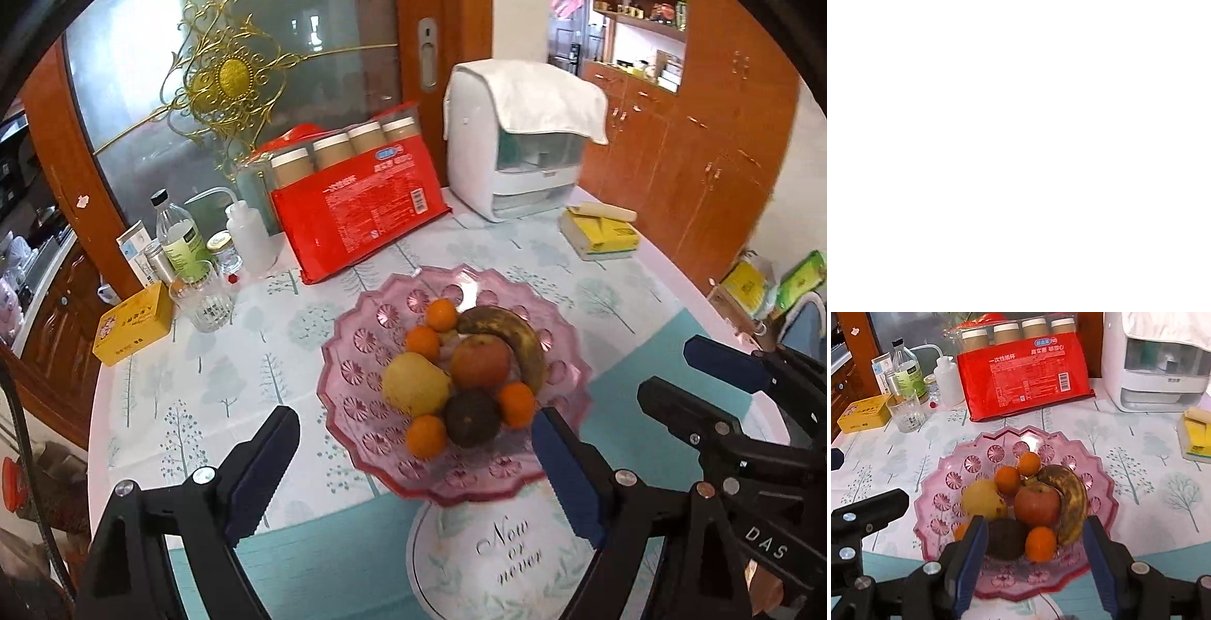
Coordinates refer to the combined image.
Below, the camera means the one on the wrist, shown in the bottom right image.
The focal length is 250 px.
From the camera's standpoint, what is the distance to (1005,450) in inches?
16.06

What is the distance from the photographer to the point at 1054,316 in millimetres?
458

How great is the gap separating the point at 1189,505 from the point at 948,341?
0.710 metres

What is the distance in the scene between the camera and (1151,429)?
1.521 feet

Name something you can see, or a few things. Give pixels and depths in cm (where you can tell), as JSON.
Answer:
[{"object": "dark avocado", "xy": [1005, 537], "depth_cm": 28.0}, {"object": "pink glass fruit plate", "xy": [939, 502]}, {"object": "red apple", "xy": [1036, 505], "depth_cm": 31.8}, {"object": "browned banana", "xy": [1074, 497], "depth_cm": 31.2}, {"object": "tablecloth", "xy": [1153, 485], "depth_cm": 37.4}, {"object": "yellow pear", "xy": [981, 499], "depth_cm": 32.0}]

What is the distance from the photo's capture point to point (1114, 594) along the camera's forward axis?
6.9 cm

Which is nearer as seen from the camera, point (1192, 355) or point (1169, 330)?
point (1169, 330)

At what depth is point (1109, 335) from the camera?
44.2 centimetres

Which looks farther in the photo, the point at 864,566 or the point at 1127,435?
the point at 1127,435

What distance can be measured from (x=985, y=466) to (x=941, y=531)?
0.135m

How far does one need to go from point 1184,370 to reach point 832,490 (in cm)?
84.3

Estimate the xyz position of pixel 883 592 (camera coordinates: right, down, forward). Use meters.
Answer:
(-0.047, 0.043, 0.064)

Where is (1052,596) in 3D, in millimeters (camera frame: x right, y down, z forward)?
(39, 170, 283)

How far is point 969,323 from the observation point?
1.496 feet

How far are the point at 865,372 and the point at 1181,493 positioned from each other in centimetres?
93.1

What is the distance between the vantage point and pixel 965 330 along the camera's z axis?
0.436 metres

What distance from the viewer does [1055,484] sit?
13.61 inches

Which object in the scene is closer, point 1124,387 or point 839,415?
point 1124,387
